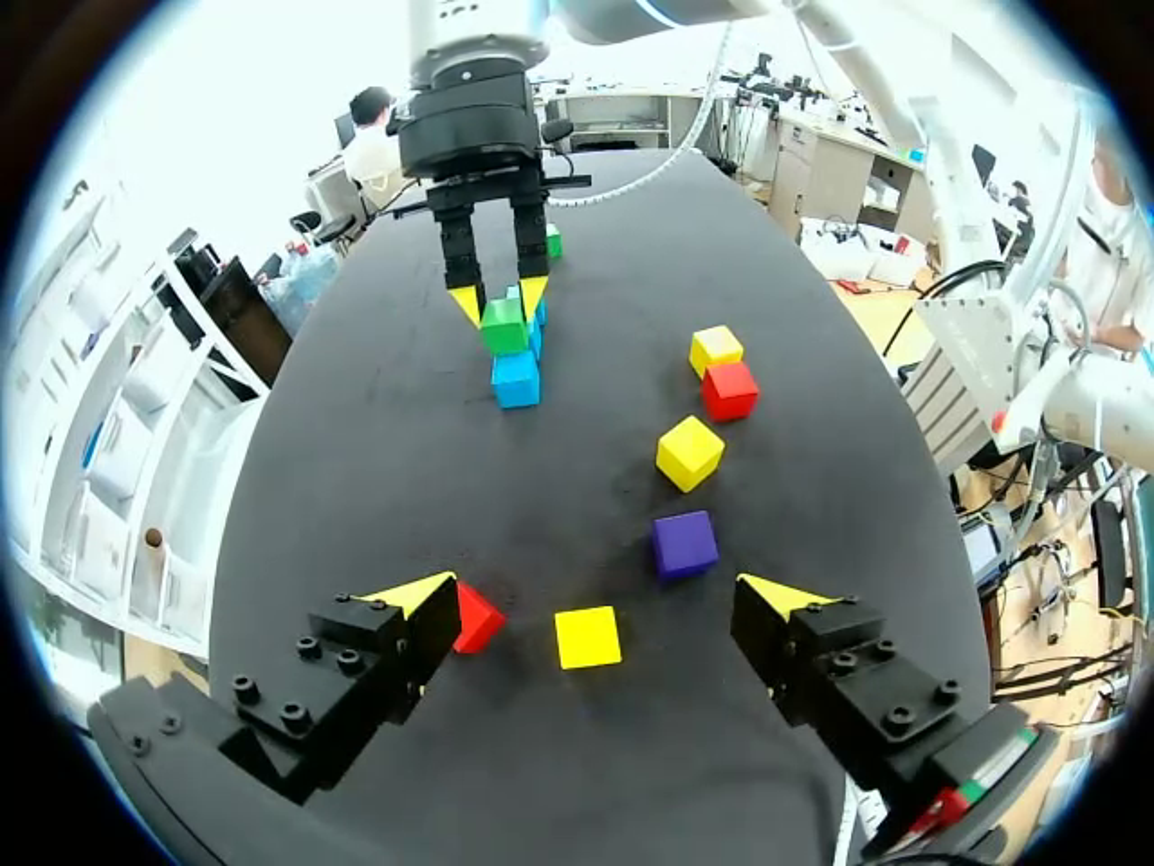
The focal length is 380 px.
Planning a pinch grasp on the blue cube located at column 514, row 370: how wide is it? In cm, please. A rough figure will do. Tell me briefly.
About 3 cm across.

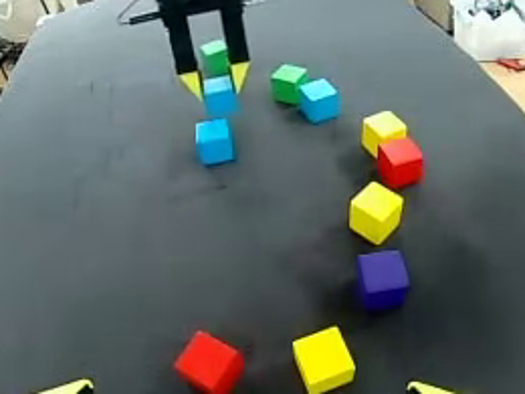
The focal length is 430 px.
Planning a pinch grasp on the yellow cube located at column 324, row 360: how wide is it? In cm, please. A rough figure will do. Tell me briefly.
About 3 cm across.

